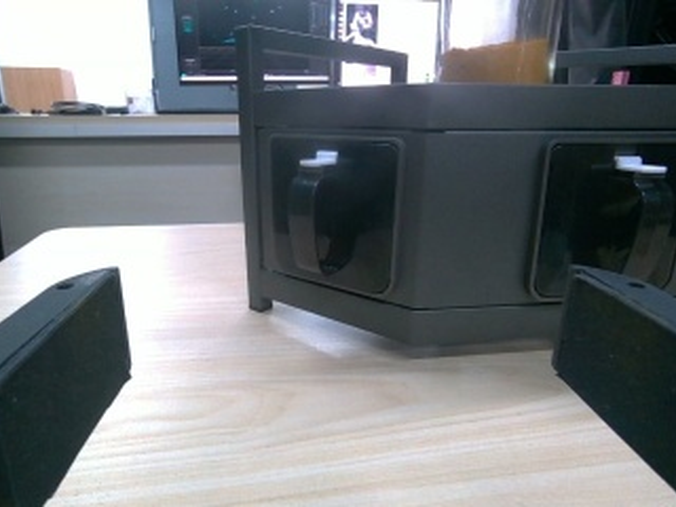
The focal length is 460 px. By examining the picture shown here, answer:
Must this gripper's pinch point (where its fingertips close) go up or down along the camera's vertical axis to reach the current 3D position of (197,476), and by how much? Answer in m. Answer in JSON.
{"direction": "down", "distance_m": 0.066}

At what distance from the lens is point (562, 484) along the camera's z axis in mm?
156

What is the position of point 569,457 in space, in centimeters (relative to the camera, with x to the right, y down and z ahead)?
(8.1, 7.2, 17.0)

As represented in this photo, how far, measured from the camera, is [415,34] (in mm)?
1855

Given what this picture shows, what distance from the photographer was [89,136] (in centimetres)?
141.2

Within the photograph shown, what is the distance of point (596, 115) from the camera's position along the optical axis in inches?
9.03

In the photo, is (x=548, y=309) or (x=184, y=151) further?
(x=184, y=151)

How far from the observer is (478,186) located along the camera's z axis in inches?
8.82

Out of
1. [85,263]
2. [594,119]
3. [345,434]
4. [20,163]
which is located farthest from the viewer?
[20,163]

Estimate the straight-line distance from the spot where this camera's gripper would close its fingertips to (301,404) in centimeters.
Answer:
9.5

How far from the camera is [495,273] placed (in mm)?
239

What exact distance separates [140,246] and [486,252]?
34.1 centimetres

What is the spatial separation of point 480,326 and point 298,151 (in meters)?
0.134

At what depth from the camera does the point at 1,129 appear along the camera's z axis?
131.7 cm

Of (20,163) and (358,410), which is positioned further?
(20,163)

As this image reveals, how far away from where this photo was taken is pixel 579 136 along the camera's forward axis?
231 millimetres

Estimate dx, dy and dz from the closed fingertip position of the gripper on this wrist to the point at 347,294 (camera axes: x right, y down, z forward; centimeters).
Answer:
(0.6, 1.5, 14.0)

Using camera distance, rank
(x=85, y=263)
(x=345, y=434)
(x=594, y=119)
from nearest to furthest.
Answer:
(x=345, y=434), (x=594, y=119), (x=85, y=263)

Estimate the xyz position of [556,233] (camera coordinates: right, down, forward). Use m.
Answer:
(0.109, -0.010, 0.241)

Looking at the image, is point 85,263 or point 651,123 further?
point 85,263

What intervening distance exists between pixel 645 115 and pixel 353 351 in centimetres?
18.3

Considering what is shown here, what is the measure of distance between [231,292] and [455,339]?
160mm

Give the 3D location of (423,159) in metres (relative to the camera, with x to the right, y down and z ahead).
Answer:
(0.038, -0.043, 0.213)

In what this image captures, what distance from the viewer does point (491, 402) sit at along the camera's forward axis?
203mm

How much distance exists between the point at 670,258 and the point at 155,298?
30.6 cm

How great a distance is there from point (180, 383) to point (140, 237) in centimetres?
31.6

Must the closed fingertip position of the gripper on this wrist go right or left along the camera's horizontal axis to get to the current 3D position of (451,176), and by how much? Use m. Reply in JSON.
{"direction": "right", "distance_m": 0.053}
